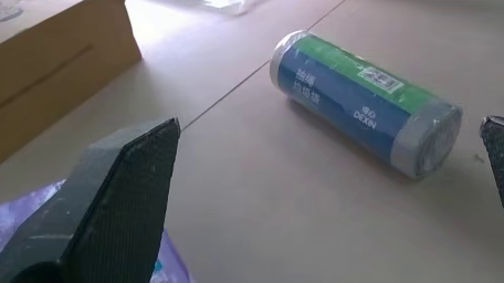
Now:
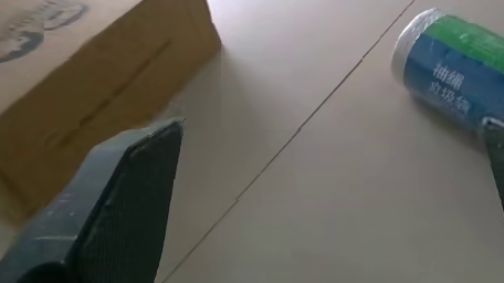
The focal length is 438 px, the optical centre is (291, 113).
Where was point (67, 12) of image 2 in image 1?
[4, 13]
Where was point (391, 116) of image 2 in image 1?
[269, 113]
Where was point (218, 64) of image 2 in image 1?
[136, 72]
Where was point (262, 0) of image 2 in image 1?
[183, 26]
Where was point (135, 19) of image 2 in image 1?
[62, 22]
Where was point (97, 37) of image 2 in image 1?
[27, 31]
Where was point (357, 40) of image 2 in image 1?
[254, 59]
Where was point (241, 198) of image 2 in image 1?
hidden
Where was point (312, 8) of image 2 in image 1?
[223, 34]
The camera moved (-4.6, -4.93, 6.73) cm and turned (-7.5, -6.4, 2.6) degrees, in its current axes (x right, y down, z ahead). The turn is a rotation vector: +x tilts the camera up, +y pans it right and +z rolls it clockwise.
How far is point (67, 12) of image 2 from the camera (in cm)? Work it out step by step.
In image 1: (4, 13)
Lens distortion: small
Corrected for the turn = (4, 13) rotated by (7.5, 6.4, -2.6) degrees = (55, -29)
Parallax in y = -29 - 12 = -41 px
Pixels from centre = -29 - 113 = -142 px
Depth = (focal length * move down - pixels from centre * move ahead) / parallax = (438 * (-4.93) - (-142) * 6.73) / (-41) = (-2159.34 - (-955.66)) / (-41) = -1203.68 / (-41) = 29.4 cm
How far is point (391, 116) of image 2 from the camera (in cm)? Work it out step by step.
In image 1: (269, 113)
Lens distortion: small
Corrected for the turn = (269, 113) rotated by (7.5, 6.4, -2.6) degrees = (317, 55)
Parallax in x = 317 - 391 = -74 px
Pixels from centre = 317 - 291 = 26 px
Depth = (focal length * move right - pixels from centre * move ahead) / parallax = (438 * (-4.6) - 26 * 6.73) / (-74) = (-2014.8 - 174.98) / (-74) = -2189.78 / (-74) = 29.6 cm
